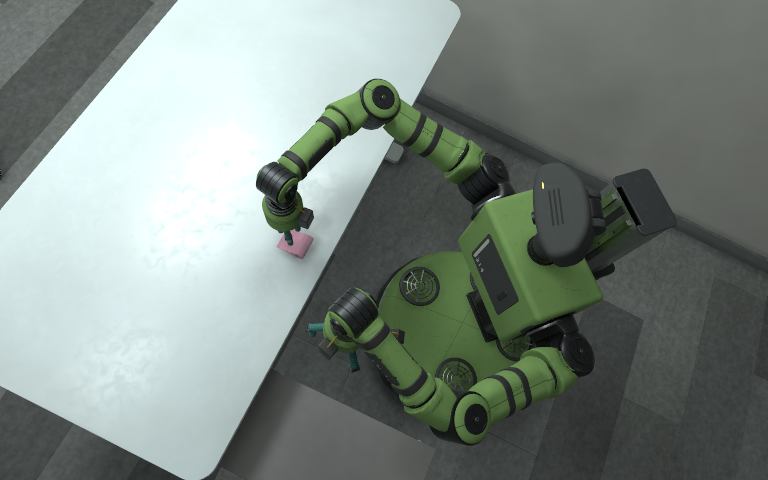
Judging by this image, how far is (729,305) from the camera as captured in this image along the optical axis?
7.633ft

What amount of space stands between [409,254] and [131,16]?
154.4cm

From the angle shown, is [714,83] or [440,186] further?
[440,186]

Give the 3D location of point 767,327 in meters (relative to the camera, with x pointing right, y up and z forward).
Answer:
(1.571, -0.359, 2.317)

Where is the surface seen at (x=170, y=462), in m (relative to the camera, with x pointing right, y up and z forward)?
(-0.428, -0.446, 1.135)

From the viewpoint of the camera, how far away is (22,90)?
2.185 metres

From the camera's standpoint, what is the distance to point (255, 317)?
1.264 metres

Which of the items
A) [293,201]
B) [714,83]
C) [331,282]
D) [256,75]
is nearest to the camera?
[293,201]

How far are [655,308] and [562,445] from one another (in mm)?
692

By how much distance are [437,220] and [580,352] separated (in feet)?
3.899

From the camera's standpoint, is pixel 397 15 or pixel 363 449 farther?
pixel 397 15

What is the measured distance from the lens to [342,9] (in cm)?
161.6

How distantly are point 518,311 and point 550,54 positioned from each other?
1124 millimetres

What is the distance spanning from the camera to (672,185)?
2.220m

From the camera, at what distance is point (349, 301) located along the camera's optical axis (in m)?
0.885

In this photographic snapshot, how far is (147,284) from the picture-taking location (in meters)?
1.254

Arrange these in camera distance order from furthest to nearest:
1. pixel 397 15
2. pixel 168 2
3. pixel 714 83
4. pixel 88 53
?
pixel 168 2
pixel 88 53
pixel 714 83
pixel 397 15

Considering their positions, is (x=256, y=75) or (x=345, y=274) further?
(x=345, y=274)

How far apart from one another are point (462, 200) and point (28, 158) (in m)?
1.656

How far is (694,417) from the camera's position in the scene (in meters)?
2.129

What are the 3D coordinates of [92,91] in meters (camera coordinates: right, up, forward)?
(-1.149, 0.585, 2.229)

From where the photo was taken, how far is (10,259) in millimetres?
1228

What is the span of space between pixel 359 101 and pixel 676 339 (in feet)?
5.761
